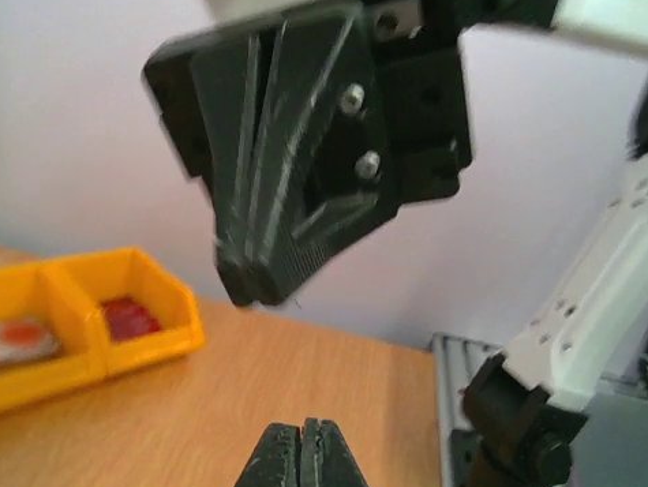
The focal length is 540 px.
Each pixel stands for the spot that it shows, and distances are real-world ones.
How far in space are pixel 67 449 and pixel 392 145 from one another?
1.457ft

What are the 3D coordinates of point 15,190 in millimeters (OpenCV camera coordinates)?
(-476, -82, 800)

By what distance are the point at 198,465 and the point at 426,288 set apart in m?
0.408

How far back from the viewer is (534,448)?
41.0 cm

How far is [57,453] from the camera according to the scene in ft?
1.502

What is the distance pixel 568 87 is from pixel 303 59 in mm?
600

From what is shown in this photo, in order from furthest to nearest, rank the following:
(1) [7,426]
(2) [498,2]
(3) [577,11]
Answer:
1. (1) [7,426]
2. (3) [577,11]
3. (2) [498,2]

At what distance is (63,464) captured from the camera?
44.8 centimetres

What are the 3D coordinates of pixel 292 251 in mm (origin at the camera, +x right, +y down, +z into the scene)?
(-7, 2, 124)

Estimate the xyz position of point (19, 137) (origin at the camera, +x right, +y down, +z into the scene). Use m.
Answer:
(-0.451, -0.158, 0.770)

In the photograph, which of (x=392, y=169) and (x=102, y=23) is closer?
(x=392, y=169)

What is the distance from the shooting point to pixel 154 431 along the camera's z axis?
0.505 meters

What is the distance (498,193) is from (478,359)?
0.229 meters

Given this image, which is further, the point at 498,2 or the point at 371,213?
the point at 498,2

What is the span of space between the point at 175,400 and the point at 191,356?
0.083 meters

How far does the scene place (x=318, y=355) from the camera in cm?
68.5

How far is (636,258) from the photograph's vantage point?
388 mm

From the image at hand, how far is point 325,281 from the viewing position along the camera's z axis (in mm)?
772

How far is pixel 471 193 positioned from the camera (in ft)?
2.314

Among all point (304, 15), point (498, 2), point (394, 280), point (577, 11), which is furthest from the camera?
point (394, 280)

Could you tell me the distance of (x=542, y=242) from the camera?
0.719 meters

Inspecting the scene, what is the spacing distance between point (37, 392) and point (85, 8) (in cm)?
49.8

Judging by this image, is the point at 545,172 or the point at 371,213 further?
the point at 545,172
